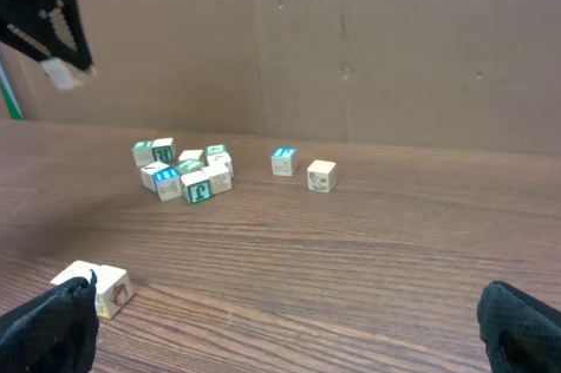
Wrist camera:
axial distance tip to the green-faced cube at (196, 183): 0.363 meters
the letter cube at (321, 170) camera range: 0.494 meters
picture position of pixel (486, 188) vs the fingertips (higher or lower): Higher
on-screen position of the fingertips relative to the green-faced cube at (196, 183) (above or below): Below
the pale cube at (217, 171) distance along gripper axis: 0.387 meters
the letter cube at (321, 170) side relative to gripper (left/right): Right
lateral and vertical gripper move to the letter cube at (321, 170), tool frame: Right 0.030 meters, down 0.147 meters
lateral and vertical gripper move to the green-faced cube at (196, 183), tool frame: Left 0.131 meters, down 0.162 meters
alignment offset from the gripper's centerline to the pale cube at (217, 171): Left 0.108 meters, down 0.157 meters
